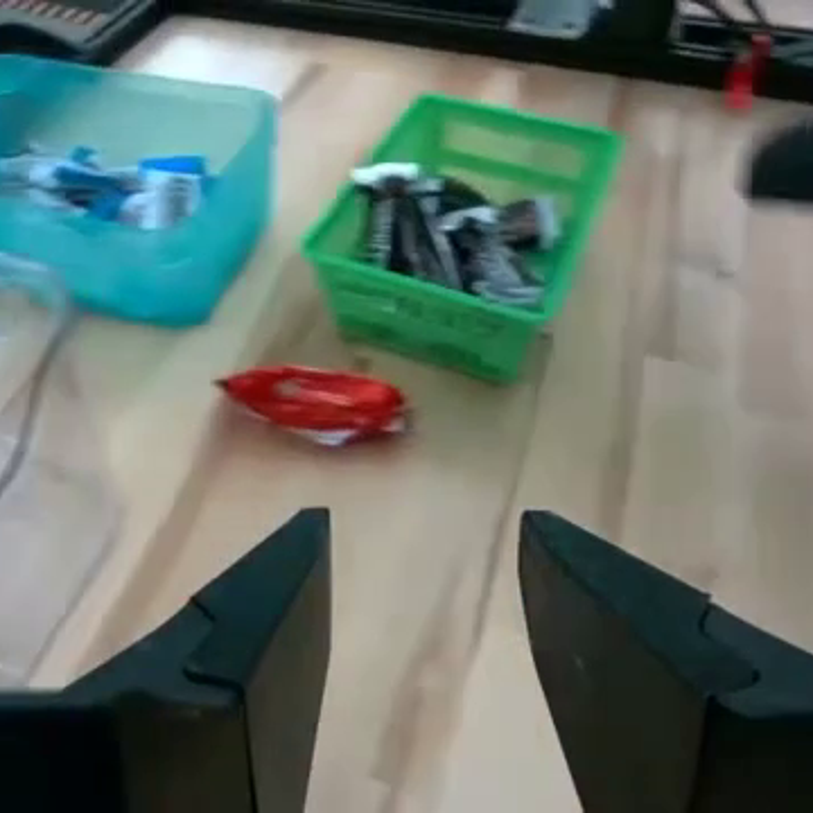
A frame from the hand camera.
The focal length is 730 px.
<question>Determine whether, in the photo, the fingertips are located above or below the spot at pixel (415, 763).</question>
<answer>Above.</answer>
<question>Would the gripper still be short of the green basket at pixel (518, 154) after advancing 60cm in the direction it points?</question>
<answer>Nope.</answer>
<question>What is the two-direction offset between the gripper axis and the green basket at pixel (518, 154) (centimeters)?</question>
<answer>Right: 7.3cm / up: 5.2cm.</answer>
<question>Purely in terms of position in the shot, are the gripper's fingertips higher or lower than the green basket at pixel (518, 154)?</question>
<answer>Lower.</answer>
